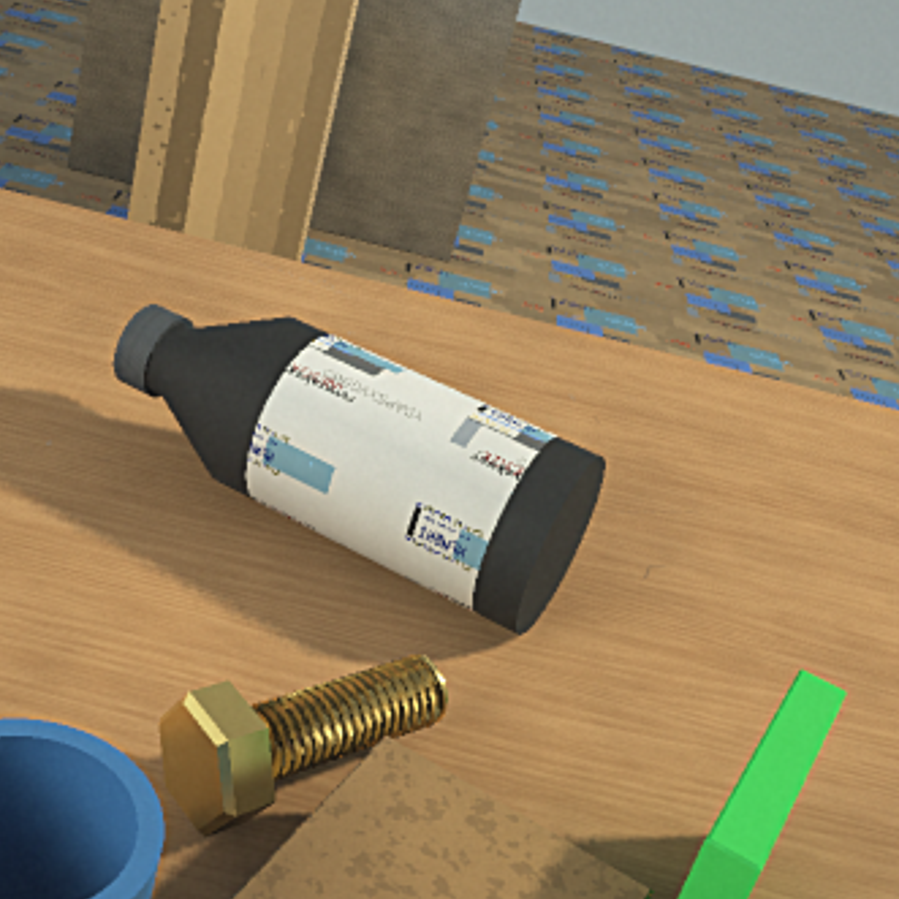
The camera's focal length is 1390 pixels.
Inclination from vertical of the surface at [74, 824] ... 3°
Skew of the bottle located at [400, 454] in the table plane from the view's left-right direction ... 26°
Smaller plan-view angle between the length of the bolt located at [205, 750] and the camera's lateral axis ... 40°
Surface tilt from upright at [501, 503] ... 38°
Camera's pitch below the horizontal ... 28°
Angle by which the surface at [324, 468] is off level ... 78°
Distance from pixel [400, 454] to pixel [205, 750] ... 4.9 inches
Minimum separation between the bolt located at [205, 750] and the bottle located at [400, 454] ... 1.6 inches
